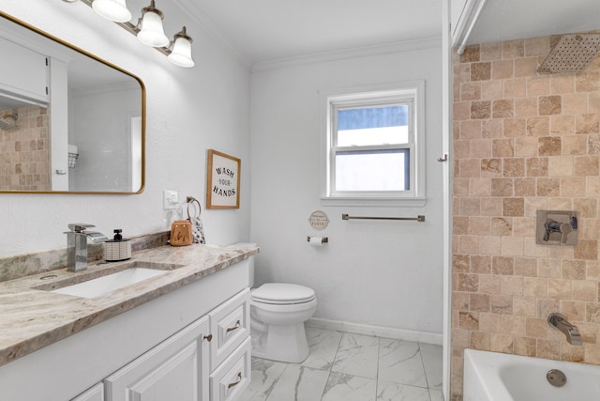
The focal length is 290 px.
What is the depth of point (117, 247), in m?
1.260
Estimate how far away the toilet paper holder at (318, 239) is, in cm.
250.4
